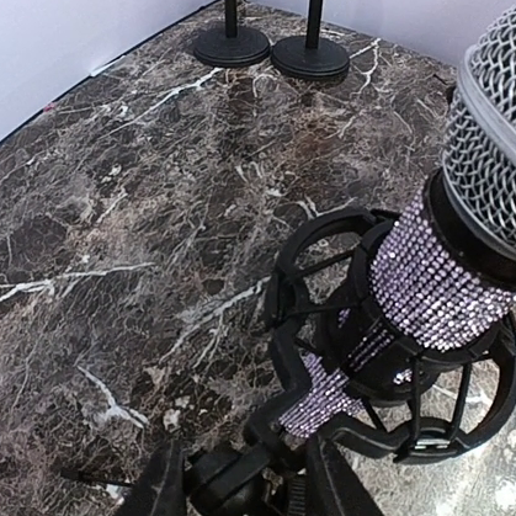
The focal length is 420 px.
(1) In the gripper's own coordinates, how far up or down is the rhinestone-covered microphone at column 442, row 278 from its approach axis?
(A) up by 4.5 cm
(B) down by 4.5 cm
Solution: A
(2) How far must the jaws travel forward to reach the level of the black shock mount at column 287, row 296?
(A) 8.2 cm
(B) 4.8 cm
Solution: B
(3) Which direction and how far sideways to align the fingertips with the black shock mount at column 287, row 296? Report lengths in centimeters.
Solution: right by 1.3 cm
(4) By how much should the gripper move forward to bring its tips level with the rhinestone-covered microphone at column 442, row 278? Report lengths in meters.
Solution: 0.010 m
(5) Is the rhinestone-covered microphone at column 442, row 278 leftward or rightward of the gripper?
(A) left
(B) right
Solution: B
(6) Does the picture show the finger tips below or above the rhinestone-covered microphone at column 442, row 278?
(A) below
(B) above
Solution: A
